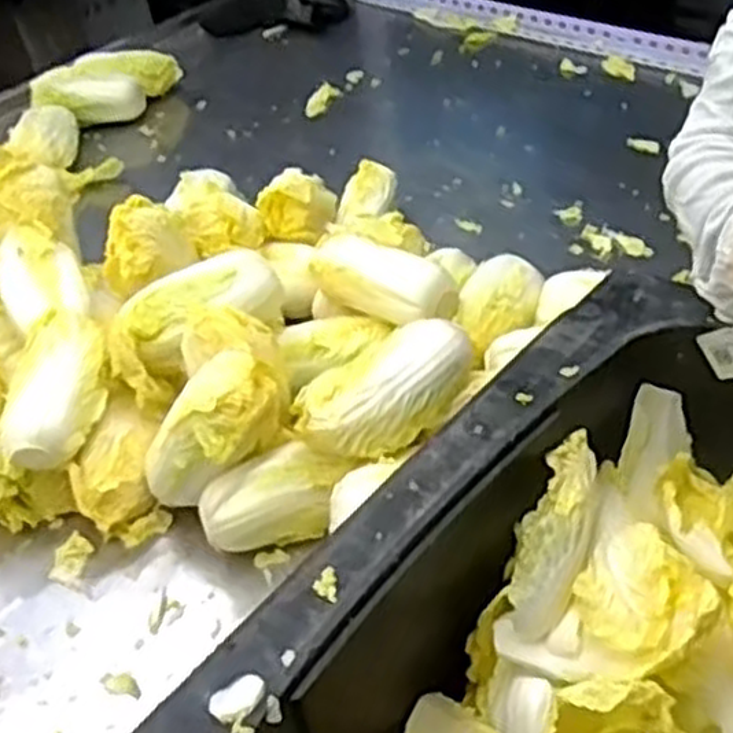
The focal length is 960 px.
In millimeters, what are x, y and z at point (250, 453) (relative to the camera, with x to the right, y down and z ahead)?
(-88, 66, 734)

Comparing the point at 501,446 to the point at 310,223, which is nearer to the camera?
the point at 501,446

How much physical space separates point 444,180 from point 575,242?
20.2 centimetres

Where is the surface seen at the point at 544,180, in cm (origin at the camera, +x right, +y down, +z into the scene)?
(20.8, -21.8, 110.8)

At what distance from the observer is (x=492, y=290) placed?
847 millimetres

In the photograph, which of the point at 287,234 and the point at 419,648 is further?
the point at 287,234

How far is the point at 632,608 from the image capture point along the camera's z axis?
0.558m

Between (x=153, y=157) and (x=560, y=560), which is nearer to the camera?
(x=560, y=560)

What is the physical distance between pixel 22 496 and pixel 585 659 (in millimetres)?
460

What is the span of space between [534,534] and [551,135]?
73.5 centimetres

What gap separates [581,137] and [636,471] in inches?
24.66

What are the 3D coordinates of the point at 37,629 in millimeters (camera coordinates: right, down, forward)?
(-239, 191, 717)

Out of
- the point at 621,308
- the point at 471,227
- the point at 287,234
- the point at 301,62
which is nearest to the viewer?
the point at 621,308

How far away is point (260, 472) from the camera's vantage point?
0.724 m

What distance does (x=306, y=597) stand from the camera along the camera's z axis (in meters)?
0.524

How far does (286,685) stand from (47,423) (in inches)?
13.86

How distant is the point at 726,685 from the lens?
1.815ft

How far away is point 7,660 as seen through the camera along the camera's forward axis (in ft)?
2.295

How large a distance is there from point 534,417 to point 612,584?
0.363 ft

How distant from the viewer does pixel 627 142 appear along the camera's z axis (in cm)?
116.2

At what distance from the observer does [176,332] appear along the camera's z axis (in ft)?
2.572

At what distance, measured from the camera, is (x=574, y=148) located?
1.157 m

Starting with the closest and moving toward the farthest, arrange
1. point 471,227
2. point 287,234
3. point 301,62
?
point 287,234 → point 471,227 → point 301,62
